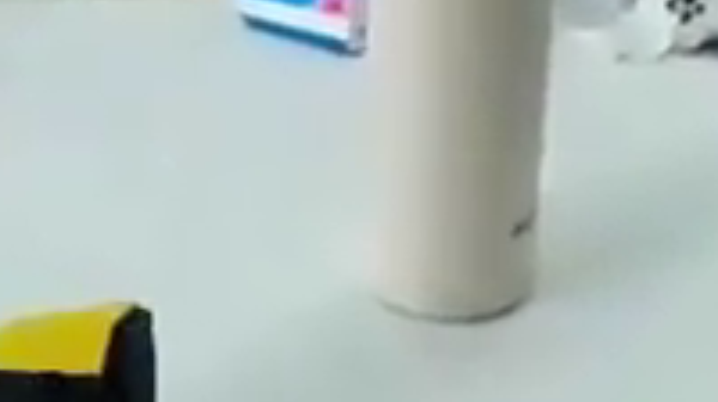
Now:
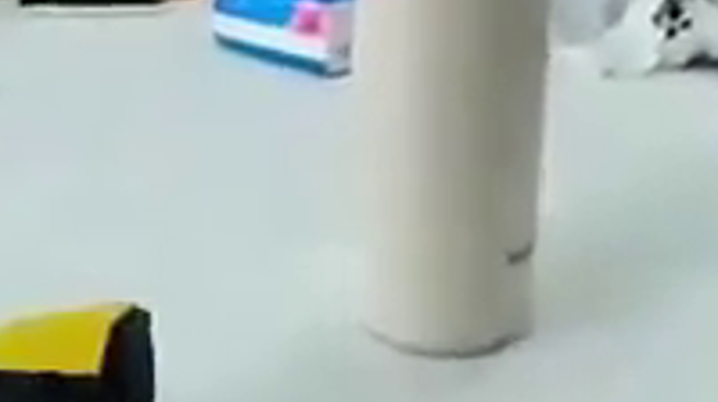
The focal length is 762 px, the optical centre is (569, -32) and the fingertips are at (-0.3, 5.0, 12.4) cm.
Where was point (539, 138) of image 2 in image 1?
[542, 119]
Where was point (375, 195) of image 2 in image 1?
[387, 170]
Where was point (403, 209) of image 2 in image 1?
[413, 184]
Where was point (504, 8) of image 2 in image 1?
[509, 2]
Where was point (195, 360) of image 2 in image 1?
[213, 329]
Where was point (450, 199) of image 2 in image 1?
[458, 177]
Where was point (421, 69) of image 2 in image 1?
[431, 58]
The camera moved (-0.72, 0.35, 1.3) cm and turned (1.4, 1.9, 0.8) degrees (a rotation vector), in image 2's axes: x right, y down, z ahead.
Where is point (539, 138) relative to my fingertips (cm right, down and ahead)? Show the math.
In image 1: (542, 119)
Lens distortion: small
With the camera's turn undone = (542, 119) rotated by (-1.4, -1.9, -0.8) degrees = (519, 139)
Disparity in x = 519 - 539 = -20 px
Pixels from centre = 519 - 569 = -50 px
Depth = (focal length * move right - pixels from centre * move ahead) / disparity = (762 * (-0.72) - (-50) * 1.3) / (-20) = (-548.64 - (-65)) / (-20) = -483.64 / (-20) = 24.2 cm
Right of the camera = (x - centre x) * depth / focal length = (539 - 569) * 24.2 / 762 = -1.0 cm
Down from the camera = (y - centre y) * depth / focal length = (138 - (-32)) * 24.2 / 762 = 5.4 cm
Offset = (right, down, depth) - fingertips = (-1.0, 5.4, 24.2) - (-0.3, 5.0, 12.4) = (-0.7, 0.4, 11.8) cm
Would closing now pinch that exact spot? no
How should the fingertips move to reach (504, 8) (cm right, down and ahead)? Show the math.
In image 1: (509, 2)
Lens distortion: small
With the camera's turn undone = (509, 2) rotated by (-1.4, -1.9, -0.8) degrees = (484, 22)
Disparity in x = 484 - 504 = -20 px
Pixels from centre = 484 - 569 = -85 px
Depth = (focal length * move right - pixels from centre * move ahead) / disparity = (762 * (-0.72) - (-85) * 1.3) / (-20) = (-548.64 - (-110.5)) / (-20) = -438.14 / (-20) = 21.9 cm
Right of the camera = (x - centre x) * depth / focal length = (504 - 569) * 21.9 / 762 = -1.9 cm
Down from the camera = (y - centre y) * depth / focal length = (8 - (-32)) * 21.9 / 762 = 1.1 cm
Offset = (right, down, depth) - fingertips = (-1.9, 1.1, 21.9) - (-0.3, 5.0, 12.4) = (-1.6, -3.9, 9.5) cm
Would closing now pinch that exact spot? no
